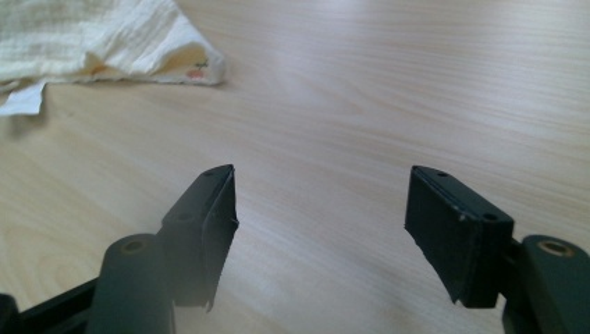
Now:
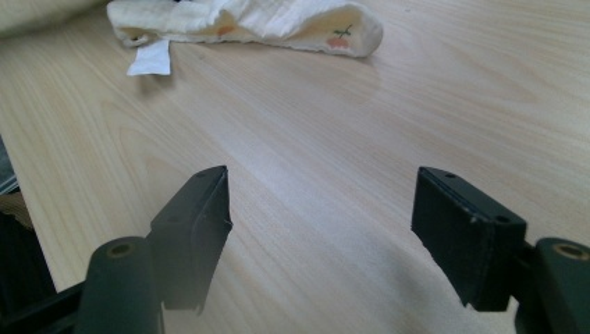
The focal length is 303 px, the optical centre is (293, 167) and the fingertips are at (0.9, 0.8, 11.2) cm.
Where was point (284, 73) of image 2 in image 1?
[151, 105]
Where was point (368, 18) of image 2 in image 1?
[209, 52]
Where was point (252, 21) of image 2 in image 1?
[118, 60]
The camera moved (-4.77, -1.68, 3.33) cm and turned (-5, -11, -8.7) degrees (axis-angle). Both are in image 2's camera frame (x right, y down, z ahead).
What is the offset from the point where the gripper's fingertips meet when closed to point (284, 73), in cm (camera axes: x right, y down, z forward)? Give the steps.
Same point in image 1: (151, 105)
Lens distortion: small
Corrected for the turn = (151, 105) rotated by (5, 11, 8.7) degrees = (226, 66)
Shift in x = 226 - 284 = -58 px
Pixels from centre = 226 - 293 = -67 px
Depth = (focal length * move right - pixels from centre * move ahead) / shift = (303 * (-4.77) - (-67) * 3.33) / (-58) = (-1445.31 - (-223.11)) / (-58) = -1222.2 / (-58) = 21.1 cm
Right of the camera = (x - centre x) * depth / focal length = (284 - 293) * 21.1 / 303 = -0.6 cm
Down from the camera = (y - centre y) * depth / focal length = (73 - 167) * 21.1 / 303 = -6.5 cm
Offset = (right, down, depth) - fingertips = (-0.6, -6.5, 21.1) - (0.9, 0.8, 11.2) = (-1.5, -7.3, 9.9) cm
Is that point where the fingertips would close? no
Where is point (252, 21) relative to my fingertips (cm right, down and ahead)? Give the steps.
Same point in image 1: (118, 60)
Lens distortion: small
Corrected for the turn = (118, 60) rotated by (5, 11, 8.7) degrees = (202, 19)
Shift in x = 202 - 252 = -50 px
Pixels from centre = 202 - 293 = -91 px
Depth = (focal length * move right - pixels from centre * move ahead) / shift = (303 * (-4.77) - (-91) * 3.33) / (-50) = (-1445.31 - (-303.03)) / (-50) = -1142.28 / (-50) = 22.8 cm
Right of the camera = (x - centre x) * depth / focal length = (252 - 293) * 22.8 / 303 = -3.1 cm
Down from the camera = (y - centre y) * depth / focal length = (21 - 167) * 22.8 / 303 = -11.0 cm
Offset = (right, down, depth) - fingertips = (-3.1, -11.0, 22.8) - (0.9, 0.8, 11.2) = (-4.0, -11.8, 11.6) cm
Is that point where the fingertips would close? no
